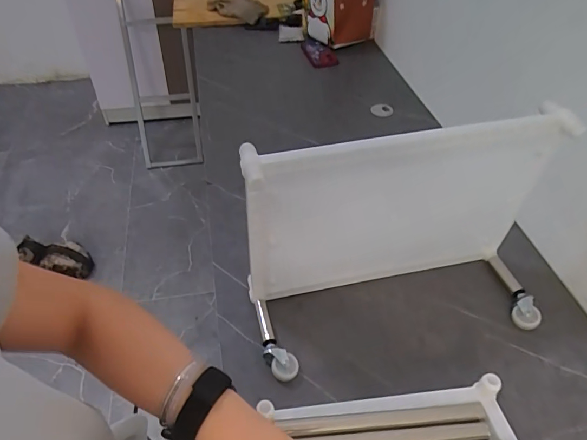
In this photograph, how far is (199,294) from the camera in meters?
1.547

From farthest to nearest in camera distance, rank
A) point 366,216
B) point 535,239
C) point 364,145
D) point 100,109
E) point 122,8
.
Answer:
point 100,109, point 122,8, point 535,239, point 366,216, point 364,145

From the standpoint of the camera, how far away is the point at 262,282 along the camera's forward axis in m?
0.650

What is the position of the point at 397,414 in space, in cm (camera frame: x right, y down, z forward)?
(12.3, 23.2, 50.5)

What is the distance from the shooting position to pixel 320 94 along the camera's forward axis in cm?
126.4

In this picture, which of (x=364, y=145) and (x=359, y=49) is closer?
(x=364, y=145)

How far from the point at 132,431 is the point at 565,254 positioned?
0.743 meters

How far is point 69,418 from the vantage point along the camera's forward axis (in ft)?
0.792

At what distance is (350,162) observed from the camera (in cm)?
53.6

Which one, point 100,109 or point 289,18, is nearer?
point 289,18

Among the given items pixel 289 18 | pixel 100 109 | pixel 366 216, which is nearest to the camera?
pixel 366 216

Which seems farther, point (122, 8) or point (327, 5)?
point (122, 8)

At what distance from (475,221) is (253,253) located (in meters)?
0.360

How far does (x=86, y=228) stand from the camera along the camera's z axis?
5.576 feet

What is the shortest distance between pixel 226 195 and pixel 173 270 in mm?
850

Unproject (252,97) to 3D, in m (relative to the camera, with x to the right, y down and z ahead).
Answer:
(-0.128, -0.372, 1.251)

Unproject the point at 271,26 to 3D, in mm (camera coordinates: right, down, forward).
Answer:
(-75, -642, 1367)

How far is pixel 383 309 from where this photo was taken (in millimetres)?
706

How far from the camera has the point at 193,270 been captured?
1566 mm

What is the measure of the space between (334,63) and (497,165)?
814 millimetres

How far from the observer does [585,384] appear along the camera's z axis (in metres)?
0.635

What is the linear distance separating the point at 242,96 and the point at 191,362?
1039 millimetres

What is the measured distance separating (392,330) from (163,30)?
1.565 metres
